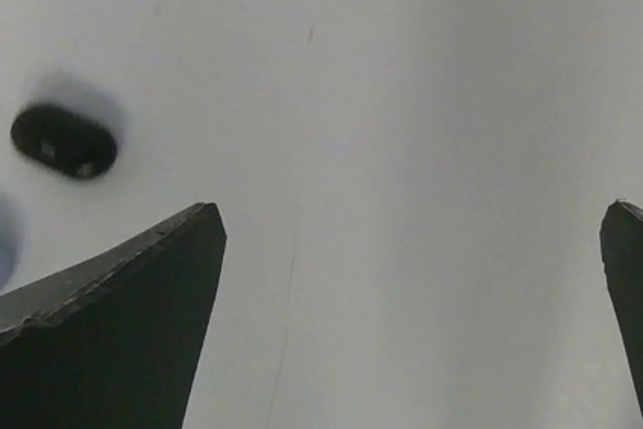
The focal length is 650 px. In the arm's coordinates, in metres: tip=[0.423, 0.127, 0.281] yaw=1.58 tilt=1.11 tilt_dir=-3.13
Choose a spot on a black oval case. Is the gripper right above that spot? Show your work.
Black oval case: pixel (61, 140)
Going straight down, the gripper lands at: (415, 266)
Error right in the image ≈ -0.216 m
Error up in the image ≈ 0.074 m
Image right, in the arm's axes = (cos(yaw), sin(yaw)) = (cos(1.58), sin(1.58)) = (-0.009, 1.000)
Image up, in the arm's axes = (-sin(yaw), cos(yaw)) = (-1.000, -0.009)
Move = error right * image right + error up * image up = -0.216 * (-0.009, 1.000) + 0.074 * (-1.000, -0.009) = (-0.072, -0.217) m
Goal = tip + move = (0.423, 0.127) + (-0.072, -0.217) = (0.351, -0.090) m
Distance to move = sqrt((-0.072)^2 + (-0.217)^2) = 0.229 m
Lined up (within 0.02 m)? 0.229 >= 0.02, so no
